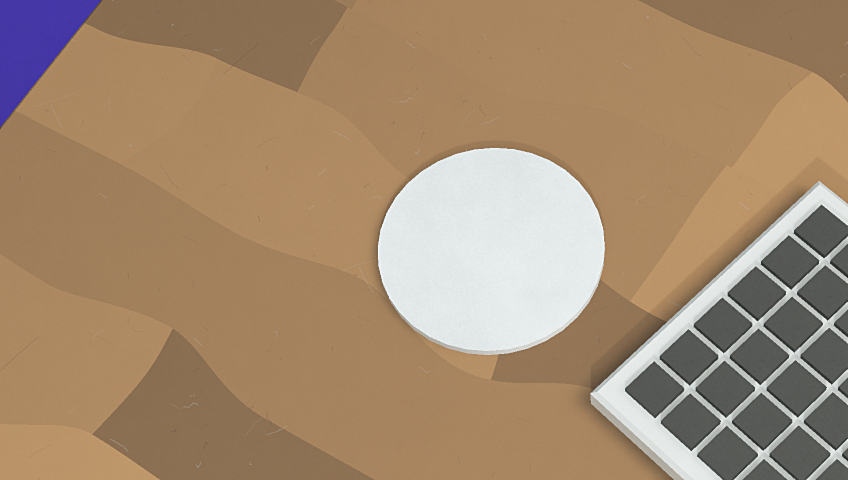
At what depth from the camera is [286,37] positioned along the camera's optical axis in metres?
0.89

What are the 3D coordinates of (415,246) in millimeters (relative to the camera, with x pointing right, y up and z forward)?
(-3, -3, 830)

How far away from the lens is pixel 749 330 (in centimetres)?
78.7

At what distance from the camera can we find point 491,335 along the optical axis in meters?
0.81

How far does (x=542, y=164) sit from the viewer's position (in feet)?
2.76

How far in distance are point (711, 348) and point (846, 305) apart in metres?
0.06

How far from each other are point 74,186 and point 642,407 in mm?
264

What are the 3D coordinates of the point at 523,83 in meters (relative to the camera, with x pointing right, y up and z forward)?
(0.042, 0.067, 0.865)

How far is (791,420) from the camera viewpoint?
0.77 meters

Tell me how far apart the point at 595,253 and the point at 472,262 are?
0.164ft

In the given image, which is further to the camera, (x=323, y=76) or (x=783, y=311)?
(x=323, y=76)

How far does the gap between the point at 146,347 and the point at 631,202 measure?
20.7cm

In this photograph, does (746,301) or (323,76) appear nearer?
(746,301)

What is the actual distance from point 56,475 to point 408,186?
185 millimetres

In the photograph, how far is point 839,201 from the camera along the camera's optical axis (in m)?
0.81

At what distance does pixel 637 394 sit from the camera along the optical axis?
2.547ft

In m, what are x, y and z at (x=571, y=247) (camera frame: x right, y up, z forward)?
(0.060, -0.003, 0.822)

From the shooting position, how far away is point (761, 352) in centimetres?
77.9

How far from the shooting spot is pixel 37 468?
2.647ft

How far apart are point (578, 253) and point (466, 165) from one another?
6.3cm

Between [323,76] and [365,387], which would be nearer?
[365,387]
